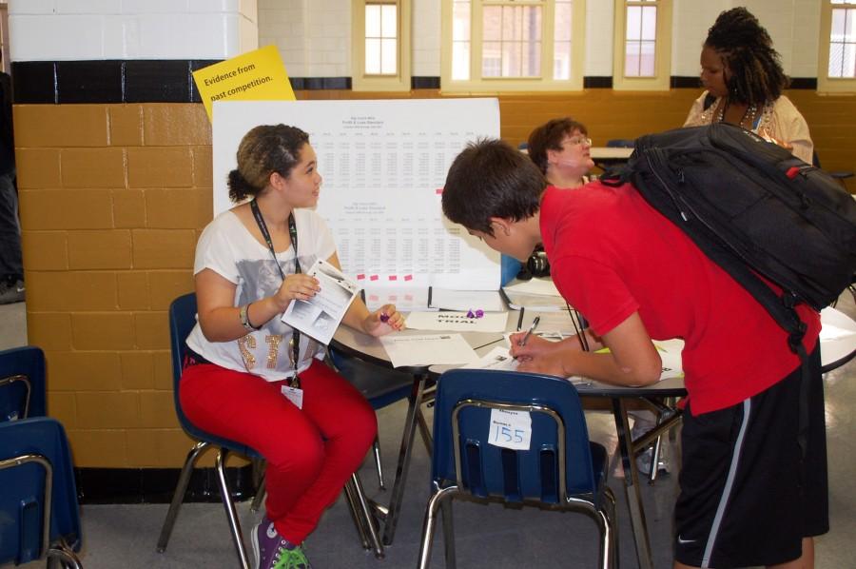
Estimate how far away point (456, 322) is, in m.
2.479
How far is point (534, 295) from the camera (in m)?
2.791
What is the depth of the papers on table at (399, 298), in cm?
276.0
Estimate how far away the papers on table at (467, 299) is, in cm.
271.7
